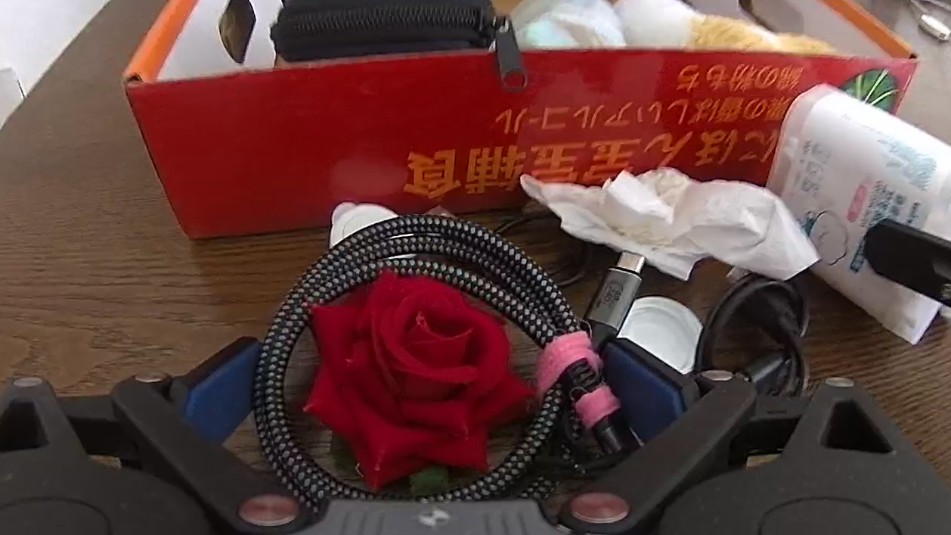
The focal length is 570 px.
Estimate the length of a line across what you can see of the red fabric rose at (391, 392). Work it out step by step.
Physical span: about 5.0 cm
Edge pixels: (326, 426), (506, 333)
Apparent span = sqrt((506 - 326)^2 + (426 - 333)^2) = 203 px
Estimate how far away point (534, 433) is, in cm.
12.7
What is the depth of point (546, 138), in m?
0.187
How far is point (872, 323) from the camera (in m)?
0.169
